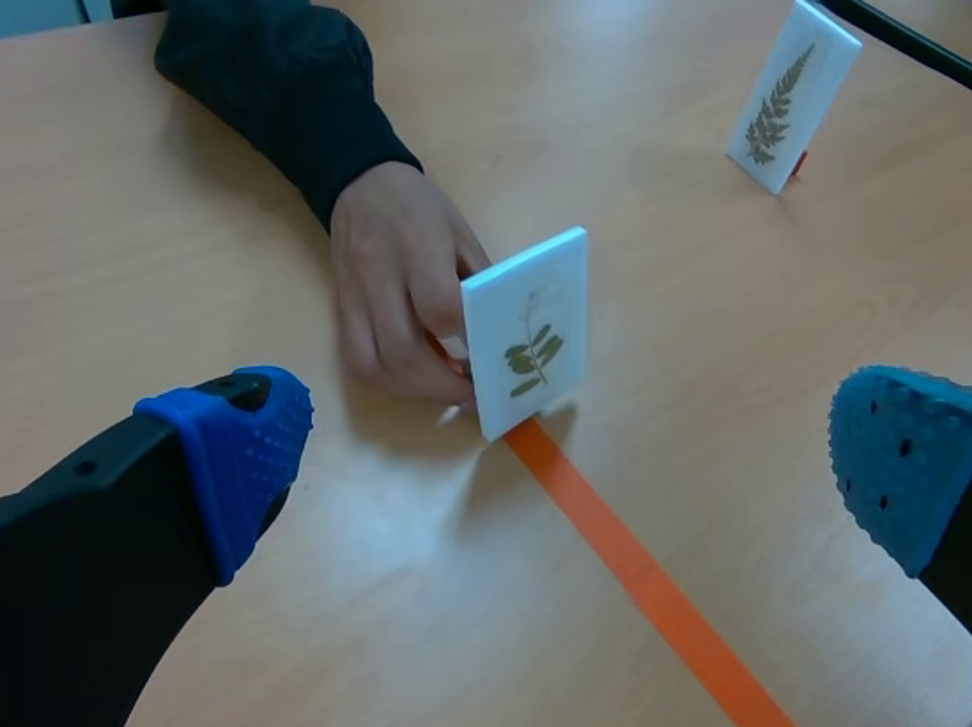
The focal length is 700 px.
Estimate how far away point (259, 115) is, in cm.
39.1
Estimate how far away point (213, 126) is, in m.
0.443
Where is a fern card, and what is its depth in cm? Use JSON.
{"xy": [790, 96], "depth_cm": 43.6}
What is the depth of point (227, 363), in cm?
33.7
